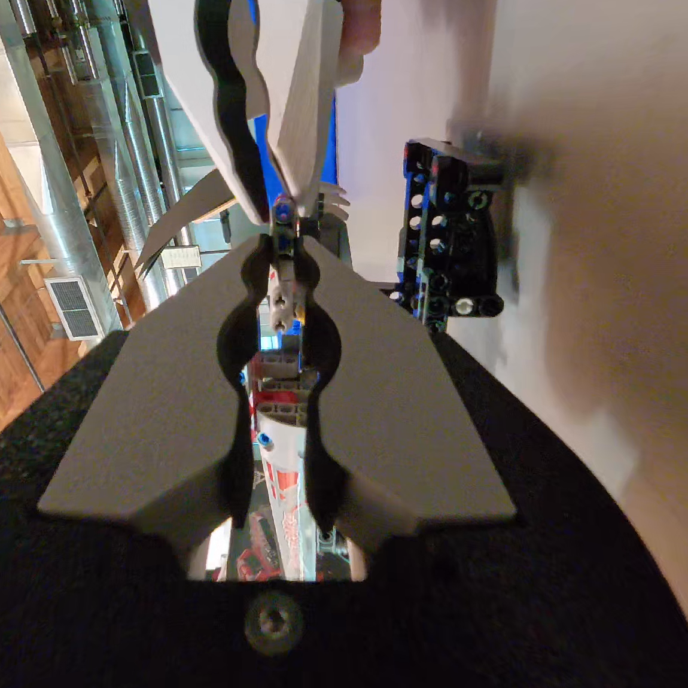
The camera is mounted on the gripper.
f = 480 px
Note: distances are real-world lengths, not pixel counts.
Q1. How far from the point at (522, 523) is the point at (478, 387)? Answer in a sentence.
A1. The point at (478, 387) and the point at (522, 523) sit about 25 millimetres from each other.

Q2. What distance is the point at (72, 316) from the camera at? Answer in a sentence.
A2. Judging by eye, the point at (72, 316) is 4047 millimetres from the camera.

Q3. How far is the point at (478, 387) from me, looking through this camera? Answer in a sentence.
A3. The distance between the lens and the point at (478, 387) is 89 millimetres.

Q4. Along the viewing direction, how far away is the point at (139, 626)? Answer in a sentence.
A4. Measured from the camera, the point at (139, 626) is 51 millimetres away.

Q5. How distant is the point at (387, 499) from the point at (139, 626)? Answer in a sentence.
A5. In the real scene, the point at (139, 626) and the point at (387, 499) are separated by 34 millimetres, point to point.

Q6. How far is the point at (387, 499) from where the picture was taken? Answer in a sentence.
A6. The point at (387, 499) appears at a camera distance of 70 millimetres.

